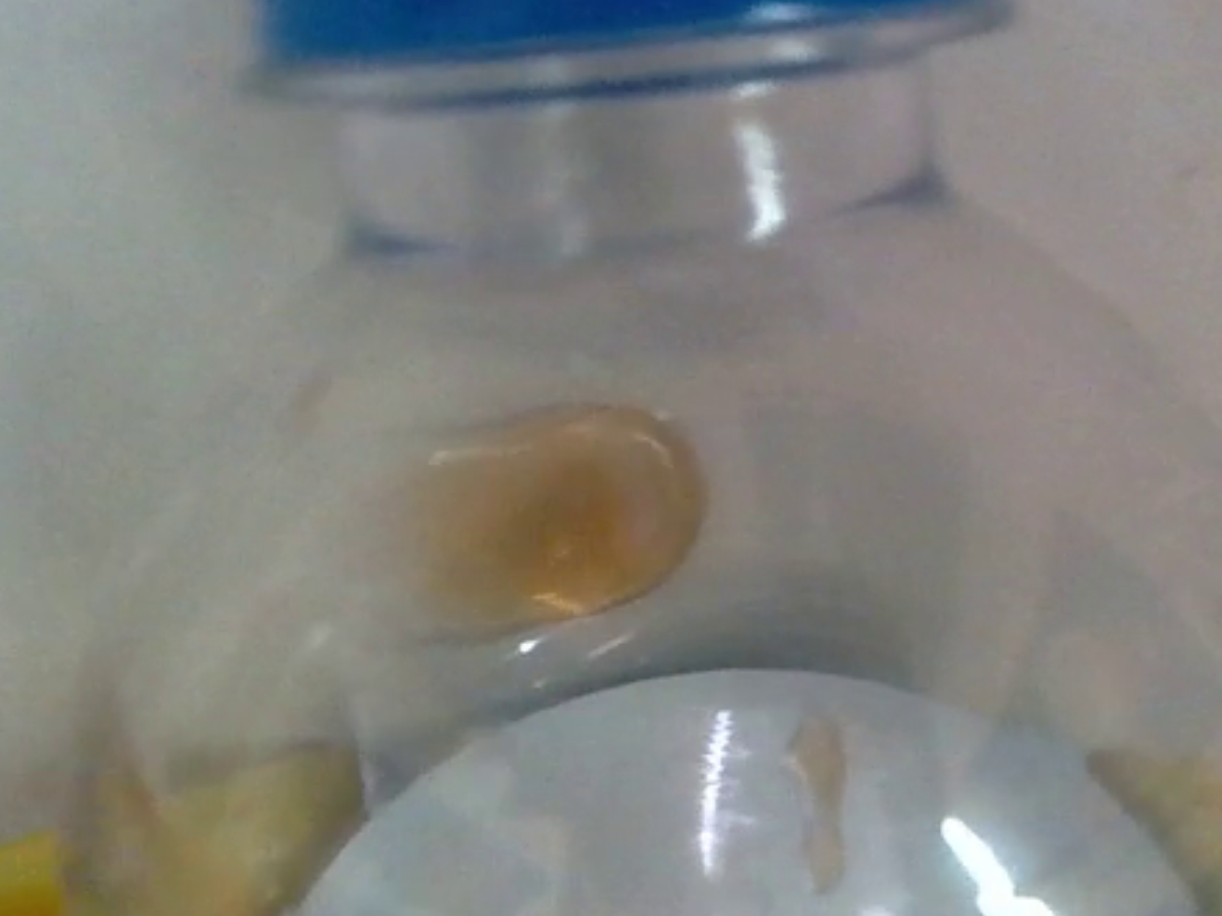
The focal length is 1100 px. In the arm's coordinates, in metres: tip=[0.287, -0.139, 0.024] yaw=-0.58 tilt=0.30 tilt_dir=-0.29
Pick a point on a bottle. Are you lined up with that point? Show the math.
Bottle: pixel (705, 619)
Going straight down, the gripper lands at: (692, 751)
Offset right in the image ≈ 0.001 m
Offset up in the image ≈ 0.015 m
Image right, in the arm's axes = (cos(yaw), sin(yaw)) = (cos(-0.58), sin(-0.58)) = (0.836, -0.548)
Image up, in the arm's axes = (-sin(yaw), cos(yaw)) = (0.548, 0.836)
Move = offset right · image right + offset up · image up = 0.001 · (0.836, -0.548) + 0.015 · (0.548, 0.836) = (0.009, 0.012) m
Target = tip + move = (0.287, -0.139) + (0.009, 0.012) = (0.296, -0.127) m
Distance to move = √(0.009² + 0.012²) = 0.015 m
Lined up (within 0.02 m)? 0.015 < 0.02, so yes
